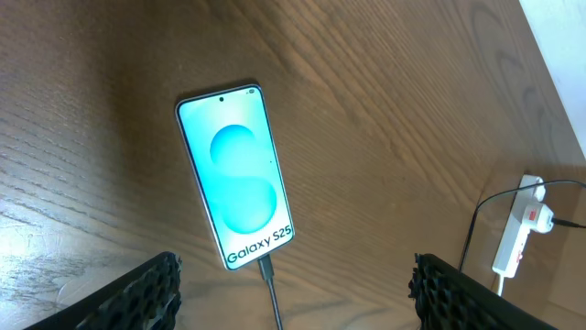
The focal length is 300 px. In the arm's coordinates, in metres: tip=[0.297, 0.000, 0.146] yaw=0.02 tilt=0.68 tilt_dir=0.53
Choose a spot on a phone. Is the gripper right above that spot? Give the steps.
Phone: at (222, 119)
Going straight down, the gripper lands at: (173, 186)
Error right in the image ≈ 0.036 m
Error up in the image ≈ 0.049 m
Image right, in the arm's axes = (cos(yaw), sin(yaw)) = (cos(0.02), sin(0.02)) = (1.000, 0.020)
Image up, in the arm's axes = (-sin(yaw), cos(yaw)) = (-0.020, 1.000)
Move = error right * image right + error up * image up = 0.036 * (1.000, 0.020) + 0.049 * (-0.020, 1.000) = (0.035, 0.050) m
Goal = tip + move = (0.297, 0.000) + (0.035, 0.050) = (0.332, 0.050) m
Distance to move = sqrt(0.035^2 + 0.050^2) = 0.061 m
Lined up (within 0.02 m)? 0.061 >= 0.02, so no
